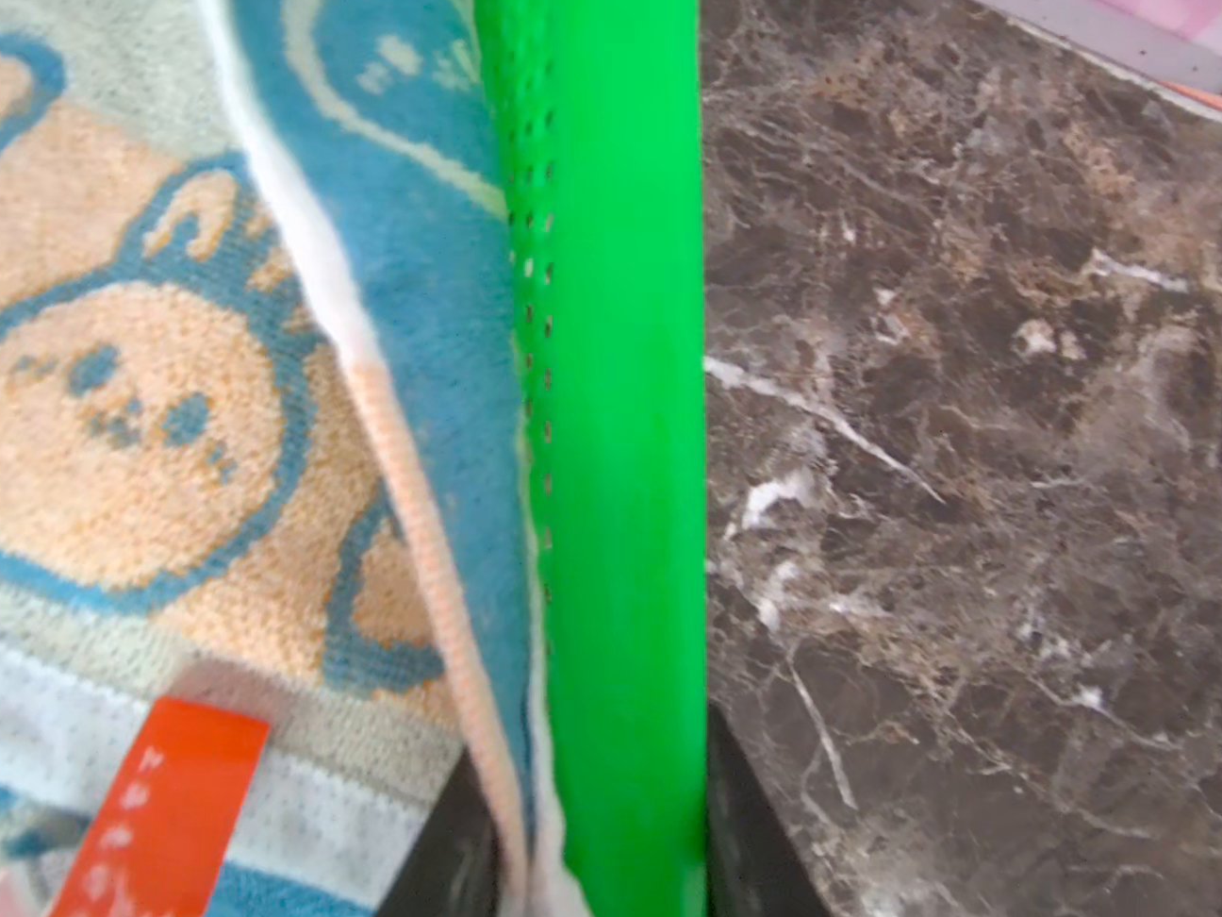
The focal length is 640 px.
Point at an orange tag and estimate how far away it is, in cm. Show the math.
Pixel: (155, 844)
Edge pixels: (102, 807), (221, 866)
Size in the image = √((221 - 102)² + (866 - 807)²) = 133 px
True size ≈ 1.7 cm
Depth = focal length × true size / size in the image = 640 × 1.7 / 133 = 8.2 cm
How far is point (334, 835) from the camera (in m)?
0.088
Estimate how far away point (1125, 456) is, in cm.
21.5
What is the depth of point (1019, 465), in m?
0.205
